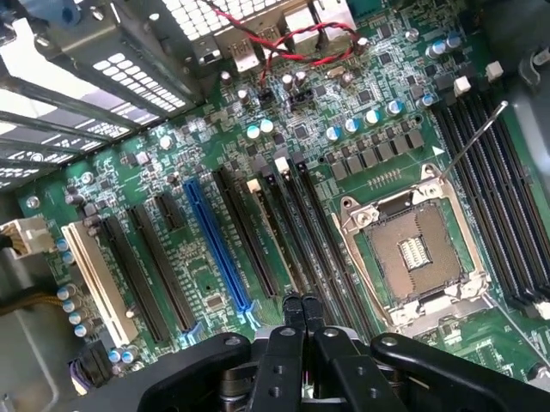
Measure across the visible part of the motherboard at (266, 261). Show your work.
Real span: about 31.7 cm
Edge pixels: (75, 330), (532, 166)
Span in pixels = sqrt((532 - 75)^2 + (330 - 166)^2) = 486 px
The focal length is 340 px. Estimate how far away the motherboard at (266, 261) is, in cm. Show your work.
Depth = focal length * real span / span in pixels = 340 * 31.7 / 486 = 22.2 cm
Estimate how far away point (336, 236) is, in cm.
22.1
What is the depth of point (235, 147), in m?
0.220
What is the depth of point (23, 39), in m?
0.111
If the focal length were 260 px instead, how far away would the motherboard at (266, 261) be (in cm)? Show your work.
Depth = focal length * real span / span in pixels = 260 * 31.7 / 486 = 17.0 cm
